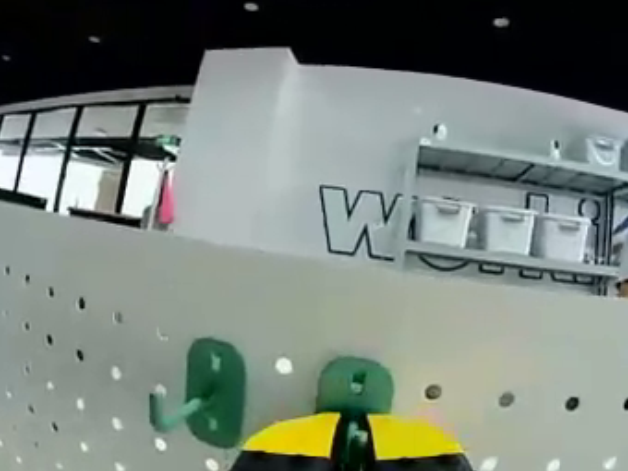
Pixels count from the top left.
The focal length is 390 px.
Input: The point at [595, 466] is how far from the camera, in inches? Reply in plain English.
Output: The depth of the point at [595, 466] is 4in.
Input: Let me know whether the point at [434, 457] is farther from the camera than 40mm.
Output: Yep.
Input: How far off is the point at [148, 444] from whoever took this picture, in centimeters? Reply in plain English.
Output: The z-distance from the camera to the point at [148, 444] is 14cm.
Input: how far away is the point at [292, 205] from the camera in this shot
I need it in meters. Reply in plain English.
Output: The point at [292, 205] sits 2.67m from the camera.
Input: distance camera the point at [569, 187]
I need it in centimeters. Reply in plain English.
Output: From where the picture was taken, the point at [569, 187] is about 222cm away.
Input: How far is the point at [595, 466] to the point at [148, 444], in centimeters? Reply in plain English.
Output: The distance separating the point at [595, 466] and the point at [148, 444] is roughly 18cm.
